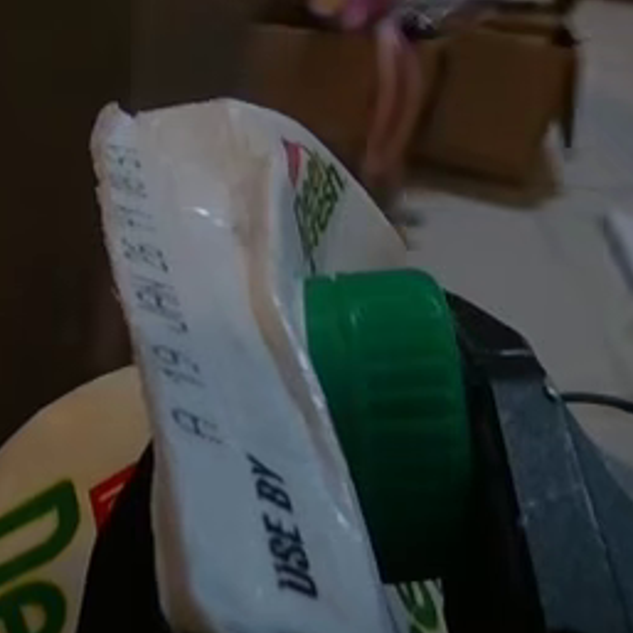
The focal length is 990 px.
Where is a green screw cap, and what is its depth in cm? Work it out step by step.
Location: (392, 402)
Opposite edges: (367, 272), (437, 575)
Apparent size = √((437 − 367)² + (575 − 272)²) = 311 px
Actual size ≈ 2.5 cm
Depth = focal length × actual size / apparent size = 990 × 2.5 / 311 = 8.0 cm
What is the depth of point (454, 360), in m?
0.079
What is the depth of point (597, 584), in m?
0.065
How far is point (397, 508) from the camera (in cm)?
7.6
